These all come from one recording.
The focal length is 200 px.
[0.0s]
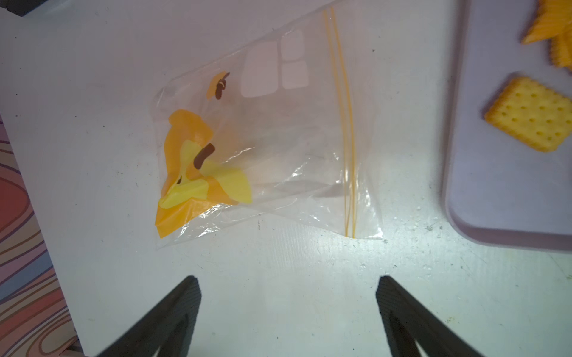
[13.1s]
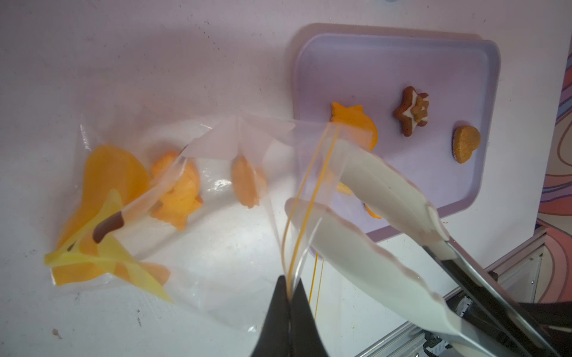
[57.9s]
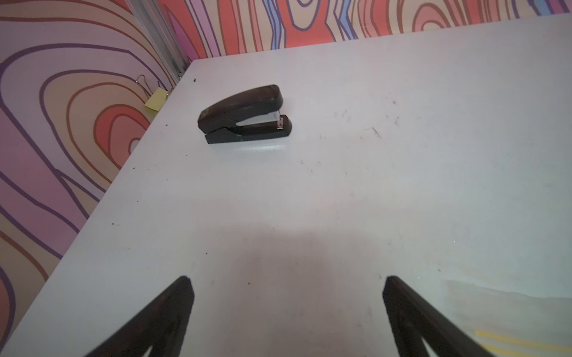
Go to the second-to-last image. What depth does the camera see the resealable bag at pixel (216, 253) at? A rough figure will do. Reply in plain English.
That's 199 millimeters.
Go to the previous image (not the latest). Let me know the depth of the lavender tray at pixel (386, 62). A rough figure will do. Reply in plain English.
Estimated at 224 millimeters.
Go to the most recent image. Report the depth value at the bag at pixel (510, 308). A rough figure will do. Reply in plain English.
The bag at pixel (510, 308) sits about 122 millimeters away.
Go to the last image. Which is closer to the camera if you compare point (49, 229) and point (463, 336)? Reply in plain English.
It's point (463, 336).
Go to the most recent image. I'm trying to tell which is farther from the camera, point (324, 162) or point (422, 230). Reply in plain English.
Point (324, 162) is the more distant one.
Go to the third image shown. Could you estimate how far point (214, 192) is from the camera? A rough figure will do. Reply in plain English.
Somewhere near 205 millimeters.
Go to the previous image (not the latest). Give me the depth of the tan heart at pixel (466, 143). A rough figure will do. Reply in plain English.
288 millimeters.
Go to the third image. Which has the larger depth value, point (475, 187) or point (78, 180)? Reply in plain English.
The farther one is point (78, 180).
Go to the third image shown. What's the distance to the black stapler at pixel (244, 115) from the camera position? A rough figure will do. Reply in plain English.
211 millimeters from the camera.
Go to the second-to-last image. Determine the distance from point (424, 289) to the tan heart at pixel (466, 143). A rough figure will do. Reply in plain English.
About 298 millimeters, straight-line.
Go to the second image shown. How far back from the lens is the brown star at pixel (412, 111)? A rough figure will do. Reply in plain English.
It's about 237 millimeters away.
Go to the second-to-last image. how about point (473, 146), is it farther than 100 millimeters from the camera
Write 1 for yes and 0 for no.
1
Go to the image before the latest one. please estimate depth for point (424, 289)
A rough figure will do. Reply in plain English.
Close to 86 millimeters.
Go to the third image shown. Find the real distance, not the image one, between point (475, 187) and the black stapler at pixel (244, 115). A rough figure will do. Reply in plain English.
Approximately 218 millimeters.
